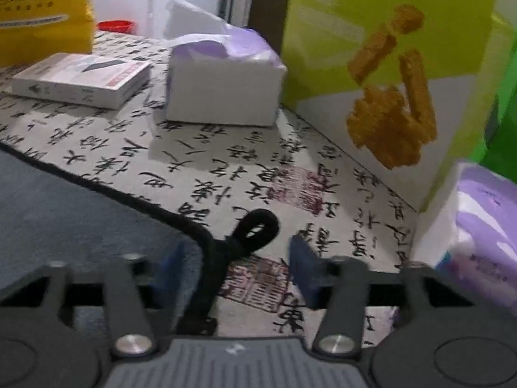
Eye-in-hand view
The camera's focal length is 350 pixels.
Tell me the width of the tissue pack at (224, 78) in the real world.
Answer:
Around 96 millimetres.
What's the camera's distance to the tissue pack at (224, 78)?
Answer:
Around 280 millimetres.
